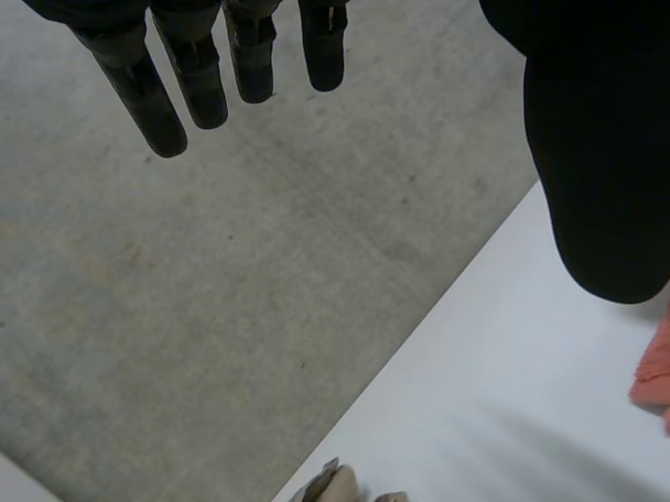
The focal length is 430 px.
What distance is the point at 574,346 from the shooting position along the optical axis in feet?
1.198

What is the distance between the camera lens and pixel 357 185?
70.7 centimetres

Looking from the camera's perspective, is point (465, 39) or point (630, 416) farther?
point (465, 39)

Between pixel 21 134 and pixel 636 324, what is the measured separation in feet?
2.585

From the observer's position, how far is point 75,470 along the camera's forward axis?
2.037ft

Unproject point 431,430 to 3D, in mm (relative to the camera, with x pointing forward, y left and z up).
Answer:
(448, -100, -187)

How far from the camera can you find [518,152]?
0.756 meters

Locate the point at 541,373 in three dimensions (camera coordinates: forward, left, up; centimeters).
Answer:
(37.5, -18.0, -10.7)

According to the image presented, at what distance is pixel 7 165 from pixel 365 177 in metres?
0.533

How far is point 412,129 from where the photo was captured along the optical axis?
727 millimetres

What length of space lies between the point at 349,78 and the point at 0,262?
59.6 centimetres

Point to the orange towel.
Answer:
[666,362]

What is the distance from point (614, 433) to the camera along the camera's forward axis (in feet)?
0.914

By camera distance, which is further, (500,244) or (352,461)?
(500,244)

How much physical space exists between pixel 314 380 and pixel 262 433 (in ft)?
0.366

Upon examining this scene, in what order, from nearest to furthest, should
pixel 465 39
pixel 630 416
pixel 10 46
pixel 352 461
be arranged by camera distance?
pixel 630 416 → pixel 352 461 → pixel 10 46 → pixel 465 39

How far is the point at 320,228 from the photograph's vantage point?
693 mm

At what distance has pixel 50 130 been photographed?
63.7 cm
